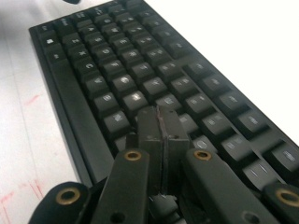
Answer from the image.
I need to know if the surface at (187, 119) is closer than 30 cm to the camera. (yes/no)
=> yes
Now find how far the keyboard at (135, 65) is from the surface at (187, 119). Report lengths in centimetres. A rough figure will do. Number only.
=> 6
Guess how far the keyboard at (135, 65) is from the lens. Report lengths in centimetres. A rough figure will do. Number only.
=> 17
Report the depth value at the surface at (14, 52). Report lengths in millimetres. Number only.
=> 199
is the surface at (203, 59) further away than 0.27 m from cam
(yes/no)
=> no
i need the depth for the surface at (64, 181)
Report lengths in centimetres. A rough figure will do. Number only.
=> 13
